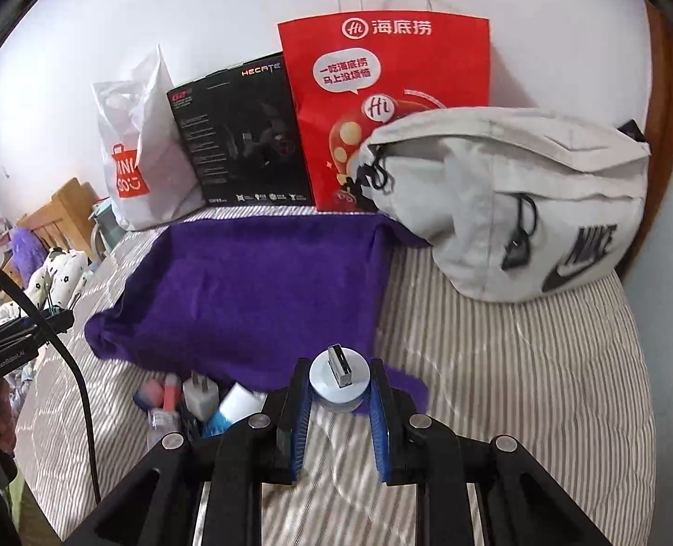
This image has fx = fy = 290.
Compute the depth of the spot at (334, 474) in camera coordinates.
A. 0.18 metres
B. 0.26 metres
A

Straight-line distance, the spot at (334, 474) to the spot at (467, 398)?
A. 0.26 metres
B. 0.12 metres
C. 0.53 metres
B

Would you say the spot at (198, 81) is behind the spot at (467, 398), depth-wise, from the camera's view?
A. Yes
B. No
A

